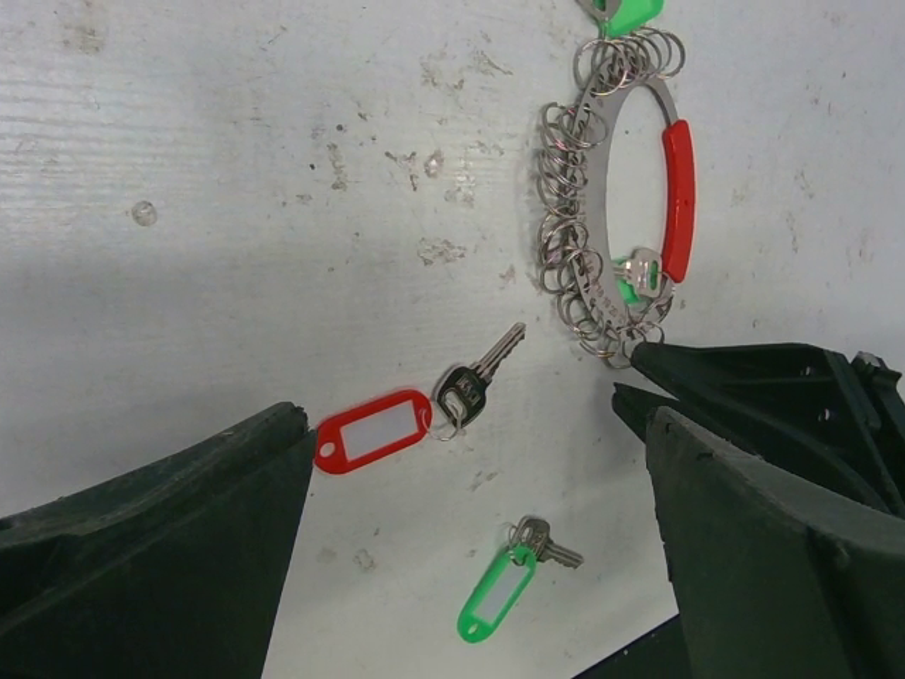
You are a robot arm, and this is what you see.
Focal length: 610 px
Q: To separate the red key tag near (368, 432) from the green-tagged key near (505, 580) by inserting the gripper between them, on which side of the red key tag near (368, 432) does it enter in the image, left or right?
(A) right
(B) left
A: (A) right
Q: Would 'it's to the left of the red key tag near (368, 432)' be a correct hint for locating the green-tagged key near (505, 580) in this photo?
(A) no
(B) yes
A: (A) no
